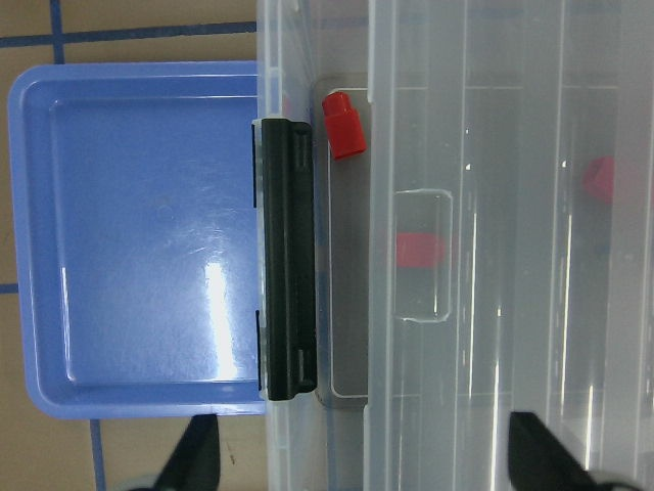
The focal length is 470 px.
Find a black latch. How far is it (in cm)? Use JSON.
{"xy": [287, 164], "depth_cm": 30.0}
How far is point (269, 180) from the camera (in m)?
0.298
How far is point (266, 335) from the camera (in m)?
0.306
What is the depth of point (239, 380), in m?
0.479
